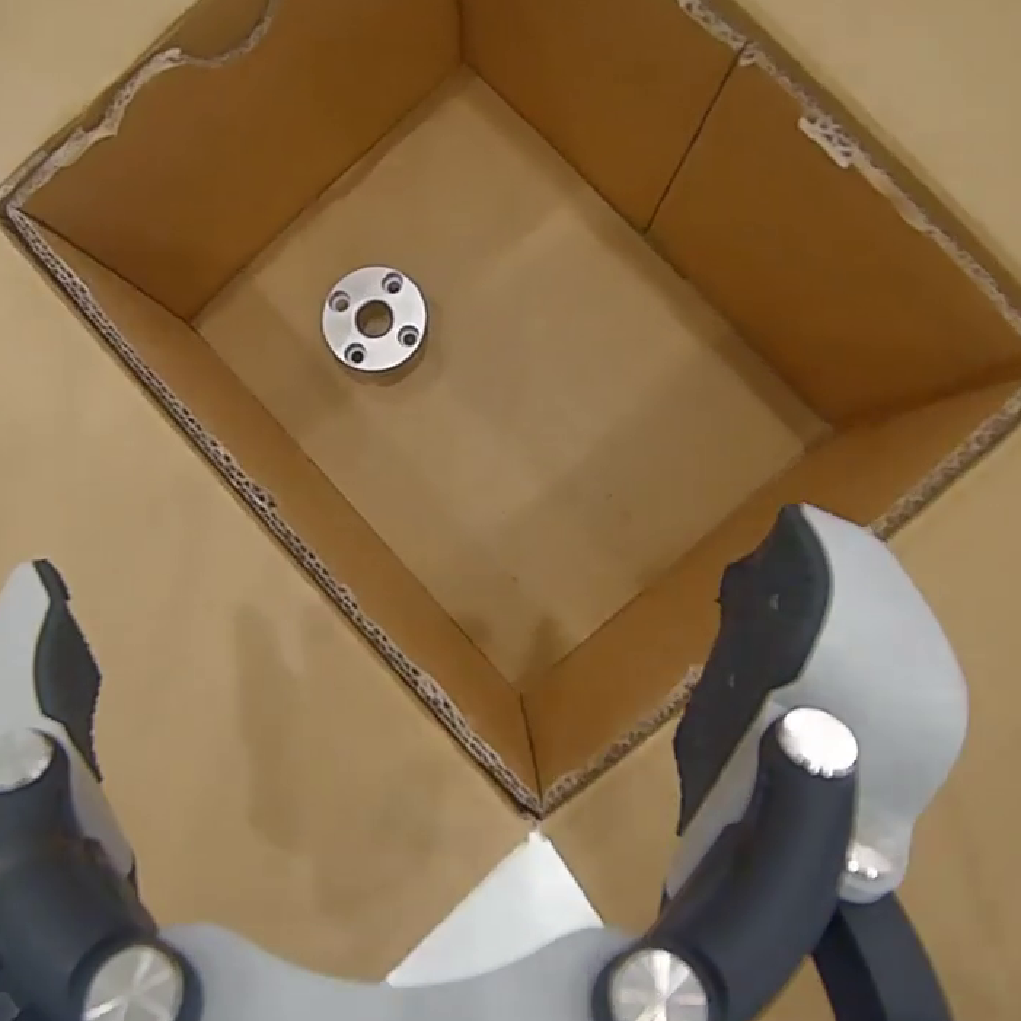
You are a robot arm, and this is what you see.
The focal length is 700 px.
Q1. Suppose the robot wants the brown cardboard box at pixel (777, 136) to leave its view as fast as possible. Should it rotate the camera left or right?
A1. Left.

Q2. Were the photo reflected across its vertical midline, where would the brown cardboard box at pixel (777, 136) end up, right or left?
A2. Left.

